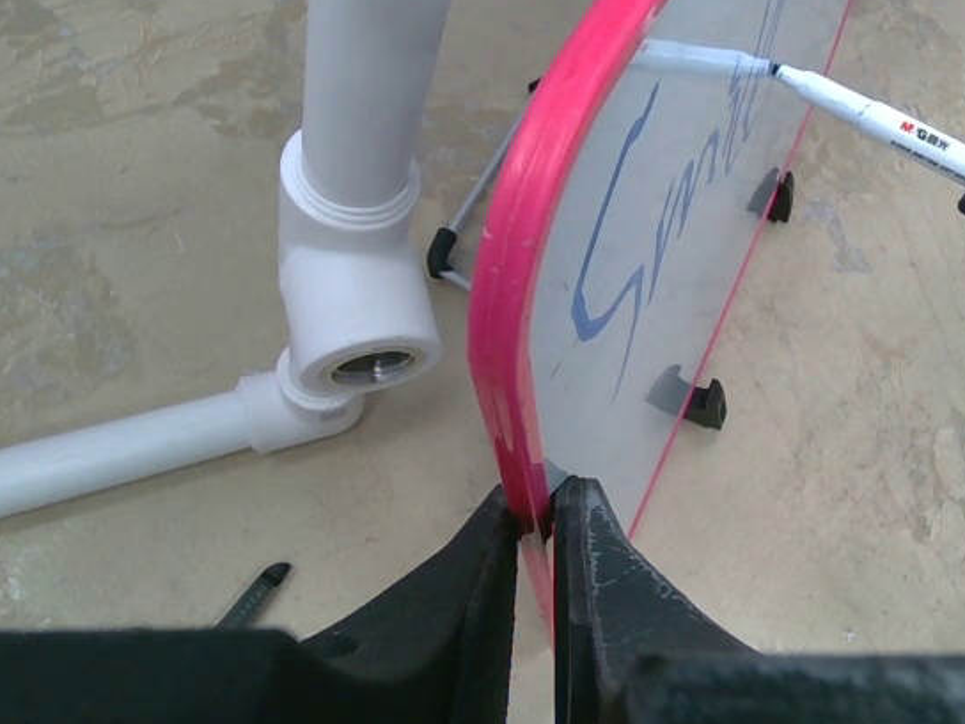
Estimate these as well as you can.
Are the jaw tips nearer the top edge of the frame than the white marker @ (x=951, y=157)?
no
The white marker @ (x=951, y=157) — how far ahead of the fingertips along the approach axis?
10.6 cm
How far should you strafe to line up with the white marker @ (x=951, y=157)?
right 11.1 cm
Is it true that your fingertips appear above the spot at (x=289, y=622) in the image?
yes
